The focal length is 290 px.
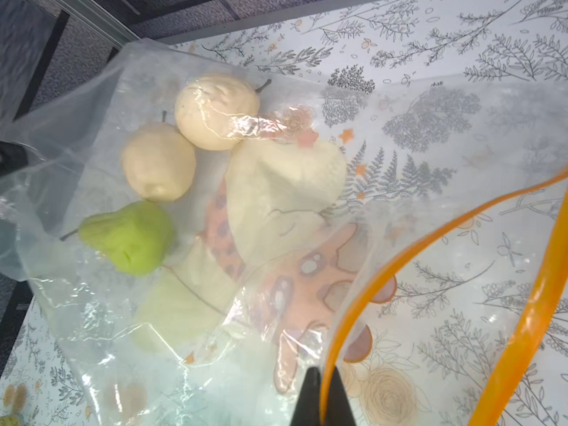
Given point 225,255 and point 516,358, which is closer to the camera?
point 516,358

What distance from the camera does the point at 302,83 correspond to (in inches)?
12.84

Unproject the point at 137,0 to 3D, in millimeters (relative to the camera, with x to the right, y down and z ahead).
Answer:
(-254, -348, 551)

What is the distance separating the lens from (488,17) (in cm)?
22.7

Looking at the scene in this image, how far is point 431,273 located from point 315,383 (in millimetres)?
155

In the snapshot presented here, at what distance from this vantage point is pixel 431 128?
0.231 meters

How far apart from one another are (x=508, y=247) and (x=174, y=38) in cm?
57.0

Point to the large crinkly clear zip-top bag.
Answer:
(437,133)

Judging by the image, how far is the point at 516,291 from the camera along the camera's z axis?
0.171 metres

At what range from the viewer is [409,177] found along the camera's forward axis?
230 millimetres

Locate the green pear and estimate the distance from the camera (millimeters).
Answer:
(130, 239), 290 millimeters

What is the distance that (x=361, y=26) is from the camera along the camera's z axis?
0.990 ft

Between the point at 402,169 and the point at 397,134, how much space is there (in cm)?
3.1

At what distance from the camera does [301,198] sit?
0.893 feet

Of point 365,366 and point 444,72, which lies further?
point 444,72

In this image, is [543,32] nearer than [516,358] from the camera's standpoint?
No

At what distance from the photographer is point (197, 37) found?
486mm

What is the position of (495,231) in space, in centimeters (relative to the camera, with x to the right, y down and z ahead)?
(14.6, 1.2, 18.6)

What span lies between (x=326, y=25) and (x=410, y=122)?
0.542ft
